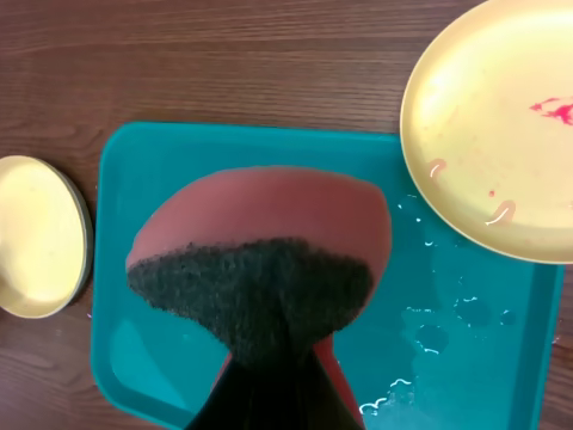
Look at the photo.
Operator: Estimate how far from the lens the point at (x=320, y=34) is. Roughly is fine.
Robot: ~33 cm
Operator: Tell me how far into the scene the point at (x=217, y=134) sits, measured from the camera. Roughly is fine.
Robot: ~36 cm
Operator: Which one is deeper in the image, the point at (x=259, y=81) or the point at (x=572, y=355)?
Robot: the point at (x=259, y=81)
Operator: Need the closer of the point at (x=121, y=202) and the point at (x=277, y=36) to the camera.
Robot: the point at (x=277, y=36)
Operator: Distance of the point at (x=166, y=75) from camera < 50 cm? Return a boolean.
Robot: true
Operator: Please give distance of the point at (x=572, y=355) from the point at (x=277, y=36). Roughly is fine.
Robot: ~34 cm
